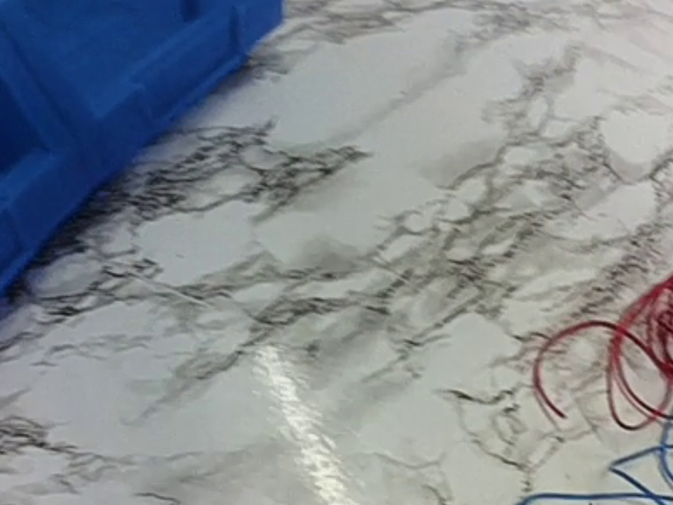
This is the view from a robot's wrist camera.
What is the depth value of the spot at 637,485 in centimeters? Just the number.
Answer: 20.4
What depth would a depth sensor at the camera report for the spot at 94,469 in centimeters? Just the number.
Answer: 20.6
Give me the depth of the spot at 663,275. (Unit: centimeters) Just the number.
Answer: 26.3
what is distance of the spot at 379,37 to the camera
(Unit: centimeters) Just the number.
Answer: 36.3
